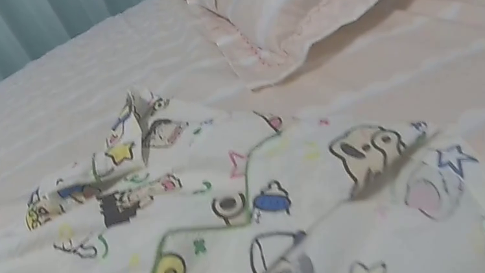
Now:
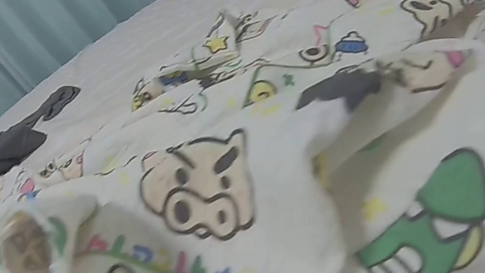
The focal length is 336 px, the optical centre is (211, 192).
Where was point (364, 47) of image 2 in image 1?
[286, 203]
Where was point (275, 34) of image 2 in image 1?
[186, 152]
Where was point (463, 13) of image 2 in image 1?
[398, 160]
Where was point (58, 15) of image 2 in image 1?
out of view
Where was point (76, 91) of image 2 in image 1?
out of view
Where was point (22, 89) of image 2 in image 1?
out of view
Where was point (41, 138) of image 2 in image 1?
out of view
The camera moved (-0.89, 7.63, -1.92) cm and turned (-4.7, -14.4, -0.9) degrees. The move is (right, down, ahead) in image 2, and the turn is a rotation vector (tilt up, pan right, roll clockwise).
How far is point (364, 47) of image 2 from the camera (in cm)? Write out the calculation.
Same point in image 1: (286, 203)
Lens distortion: too large to triangulate
Estimated depth ≈ 17.5 cm
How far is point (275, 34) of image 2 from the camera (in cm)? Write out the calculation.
Same point in image 1: (186, 152)
Lens distortion: too large to triangulate
Estimated depth ≈ 24.6 cm
